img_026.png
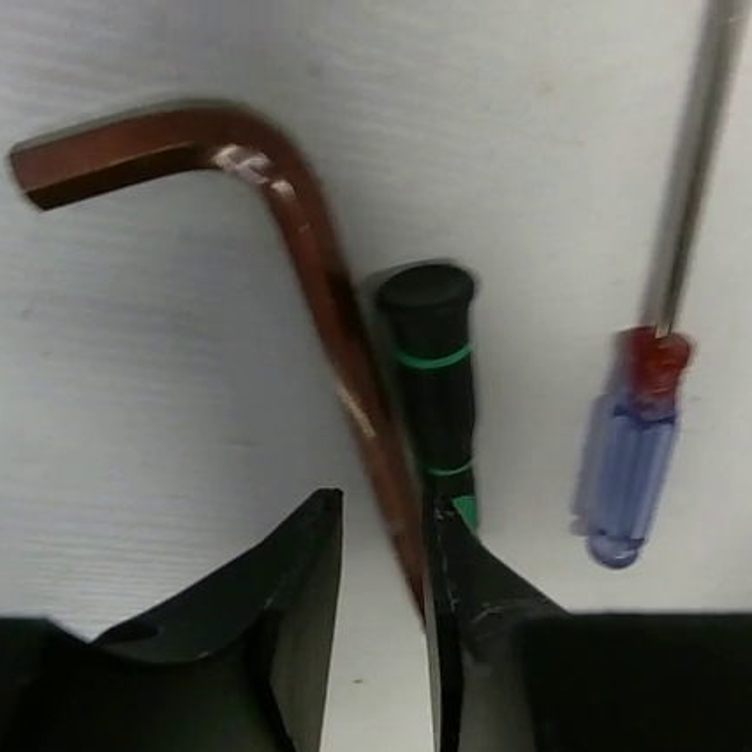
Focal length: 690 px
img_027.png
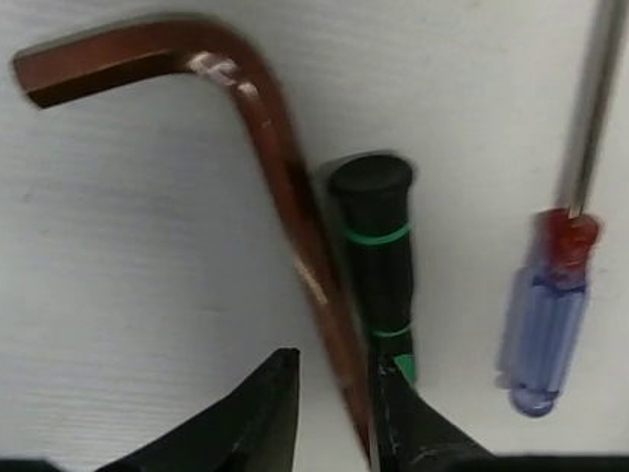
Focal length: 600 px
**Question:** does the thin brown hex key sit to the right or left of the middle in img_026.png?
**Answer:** Left.

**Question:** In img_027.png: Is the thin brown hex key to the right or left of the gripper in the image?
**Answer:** Left.

